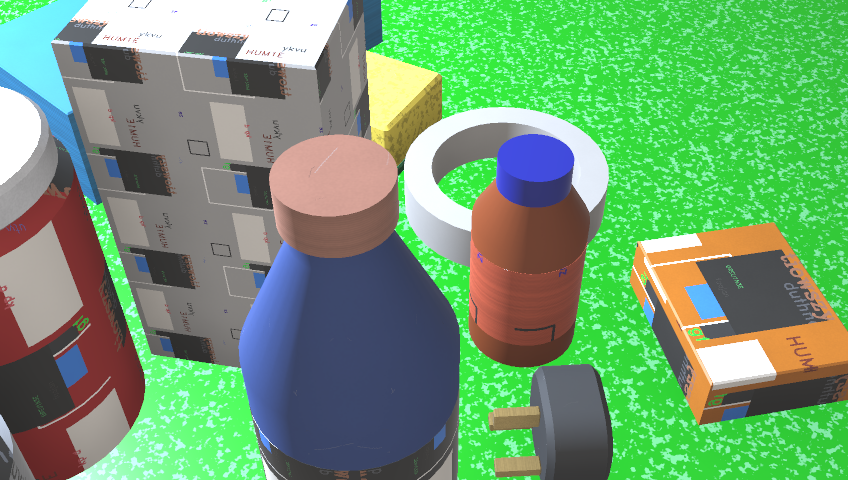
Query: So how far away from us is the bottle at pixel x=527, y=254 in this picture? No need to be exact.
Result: Looks like 0.38 m.
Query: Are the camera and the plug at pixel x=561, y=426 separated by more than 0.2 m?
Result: yes
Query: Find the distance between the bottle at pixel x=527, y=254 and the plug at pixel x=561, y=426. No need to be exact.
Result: Just about 0.07 m.
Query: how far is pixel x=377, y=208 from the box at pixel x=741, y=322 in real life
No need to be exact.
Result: I get 0.24 m.
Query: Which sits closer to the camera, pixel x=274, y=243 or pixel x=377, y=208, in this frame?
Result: Should be pixel x=377, y=208.
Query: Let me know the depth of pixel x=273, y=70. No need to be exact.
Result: Depth: 0.31 m.
